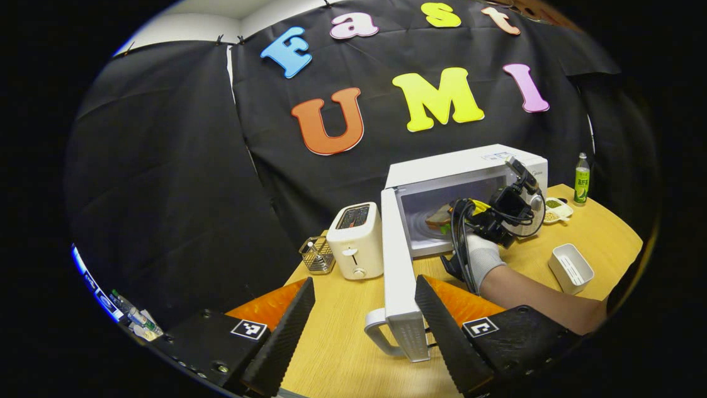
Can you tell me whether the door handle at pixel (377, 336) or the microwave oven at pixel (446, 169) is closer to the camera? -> the door handle
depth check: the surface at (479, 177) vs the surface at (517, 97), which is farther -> the surface at (517, 97)
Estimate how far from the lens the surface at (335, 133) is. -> 795 mm
